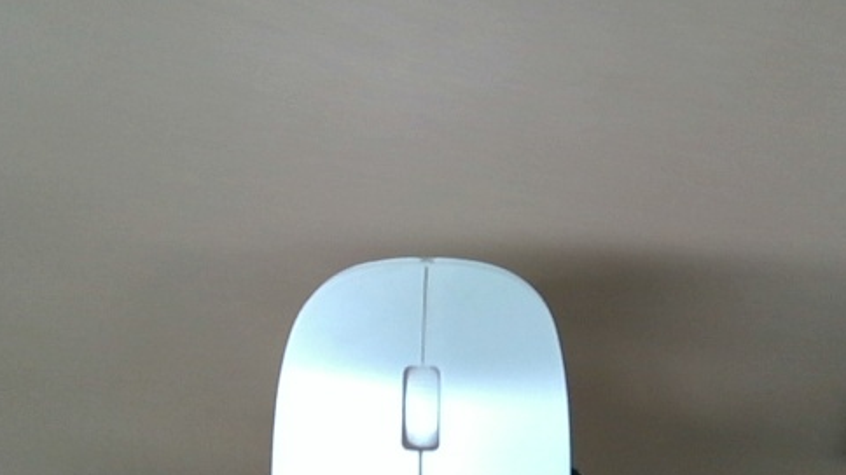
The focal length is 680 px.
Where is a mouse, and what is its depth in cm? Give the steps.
Location: (420, 460)
Edges: (273, 454), (570, 454)
Size in the image = 570 - 273 = 297 px
Physical size: about 5.9 cm
Distance = focal length * physical size / size in the image = 680 * 5.9 / 297 = 13.5 cm
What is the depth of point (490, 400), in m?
0.135
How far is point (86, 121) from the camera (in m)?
0.243
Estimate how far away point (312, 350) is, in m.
0.136
